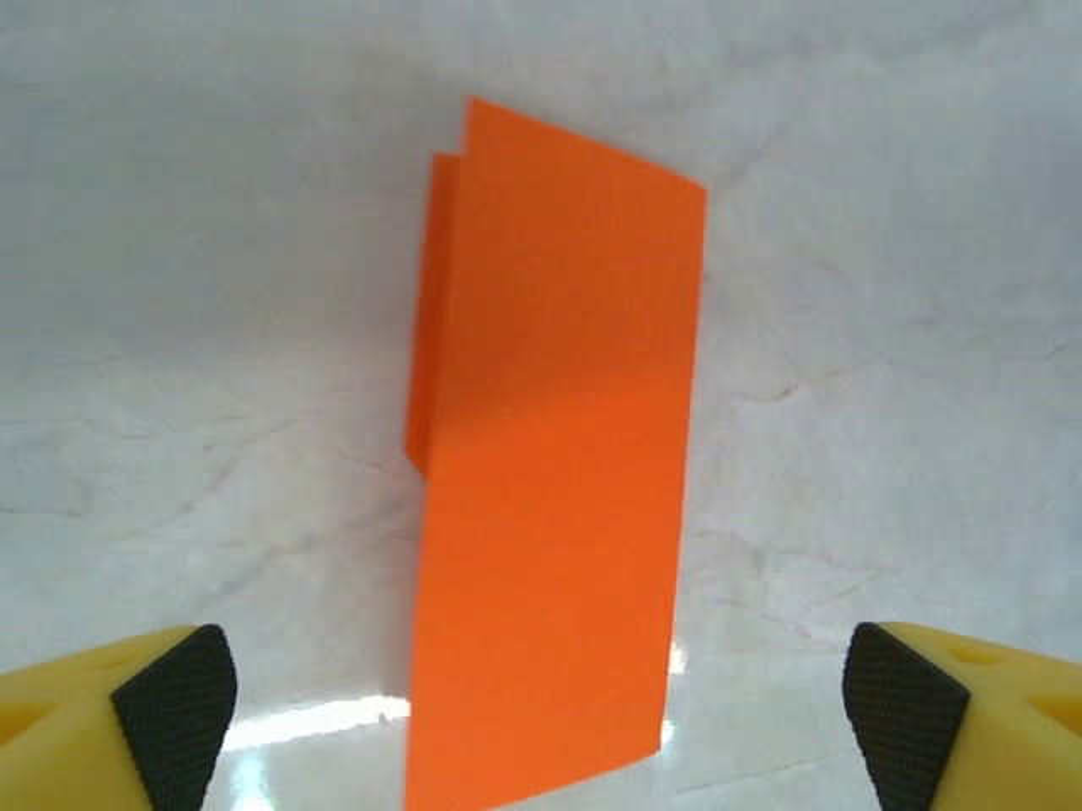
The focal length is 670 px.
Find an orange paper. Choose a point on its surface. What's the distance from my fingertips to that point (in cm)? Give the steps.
Where the fingertips would meet: at (537, 658), depth ≈ 9.3 cm
Orange paper: at (550, 397), depth ≈ 19.2 cm
Ahead = object depth - fingertip depth = 19.2 - 9.3 = 9.9 cm
Right of the fingertips ≈ 0.5 cm
Down from the fingertips ≈ -3.8 cm
Straight-line distance = √(ahead² + right² + down²) = √(9.9² + 0.5² + (-3.8)²) = 10.6 cm
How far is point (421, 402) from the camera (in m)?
0.211
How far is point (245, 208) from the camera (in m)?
0.195
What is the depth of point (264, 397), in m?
0.198
